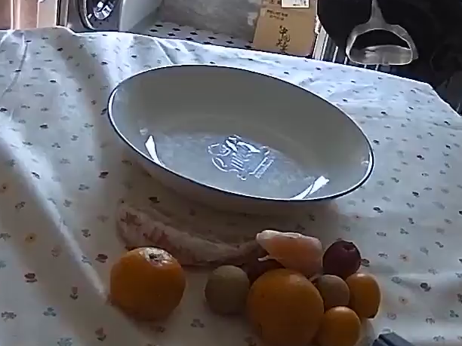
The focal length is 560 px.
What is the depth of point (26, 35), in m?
0.611
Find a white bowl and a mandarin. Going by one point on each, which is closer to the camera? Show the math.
White bowl: at (152, 101), depth ≈ 45.9 cm
Mandarin: at (148, 283), depth ≈ 28.7 cm
Depths: 28.7 < 45.9
Closer: mandarin
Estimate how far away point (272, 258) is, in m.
0.303
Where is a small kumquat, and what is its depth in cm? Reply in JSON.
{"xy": [338, 328], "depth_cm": 29.3}
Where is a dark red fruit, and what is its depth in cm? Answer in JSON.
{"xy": [342, 258], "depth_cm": 34.8}
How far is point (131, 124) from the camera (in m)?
0.428
